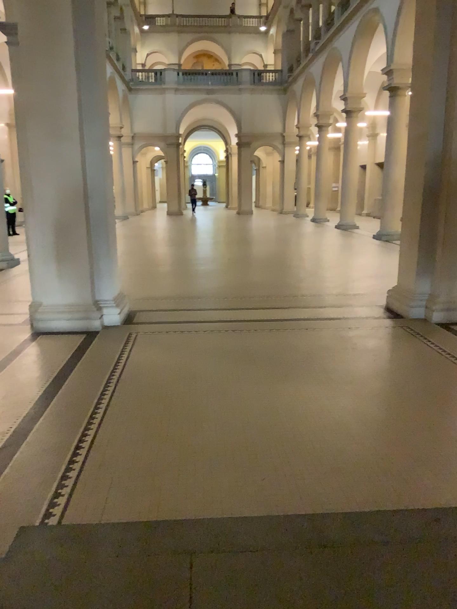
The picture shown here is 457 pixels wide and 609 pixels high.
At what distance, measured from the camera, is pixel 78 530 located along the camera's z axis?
227 cm

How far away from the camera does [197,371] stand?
422 centimetres

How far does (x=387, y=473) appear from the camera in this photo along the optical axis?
2.70 metres

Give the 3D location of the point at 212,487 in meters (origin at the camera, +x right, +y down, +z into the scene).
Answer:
(-0.08, 0.97, 2.59)

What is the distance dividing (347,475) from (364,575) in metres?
0.70

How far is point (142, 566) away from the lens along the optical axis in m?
2.06

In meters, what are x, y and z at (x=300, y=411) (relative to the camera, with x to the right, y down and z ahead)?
(0.49, 0.78, 3.45)

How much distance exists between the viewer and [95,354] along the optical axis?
4629mm

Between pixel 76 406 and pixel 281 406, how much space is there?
1429 mm

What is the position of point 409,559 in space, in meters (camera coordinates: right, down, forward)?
(0.75, 1.08, 2.10)

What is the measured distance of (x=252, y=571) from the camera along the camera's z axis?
203cm

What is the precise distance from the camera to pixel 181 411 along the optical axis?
11.4 feet

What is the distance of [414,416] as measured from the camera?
3344 millimetres

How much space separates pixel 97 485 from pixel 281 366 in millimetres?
2078

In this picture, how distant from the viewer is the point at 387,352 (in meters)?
4.60

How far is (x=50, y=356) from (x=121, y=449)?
75.4 inches

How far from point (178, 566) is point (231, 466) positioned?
0.77 metres
